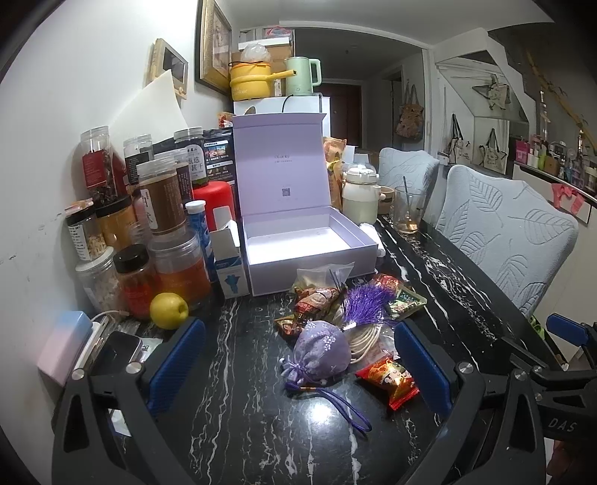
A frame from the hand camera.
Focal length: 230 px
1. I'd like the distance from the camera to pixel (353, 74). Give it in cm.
It's 270.9 centimetres away.
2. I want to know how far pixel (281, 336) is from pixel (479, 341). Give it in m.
They're about 0.289 metres apart.
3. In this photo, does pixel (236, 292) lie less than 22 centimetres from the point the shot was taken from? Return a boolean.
false
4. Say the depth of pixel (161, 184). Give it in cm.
25.6 centimetres.
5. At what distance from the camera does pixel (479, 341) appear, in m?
Roughly 0.234 metres.
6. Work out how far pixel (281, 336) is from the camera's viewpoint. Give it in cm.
The camera is 28.6 centimetres from pixel (281, 336).
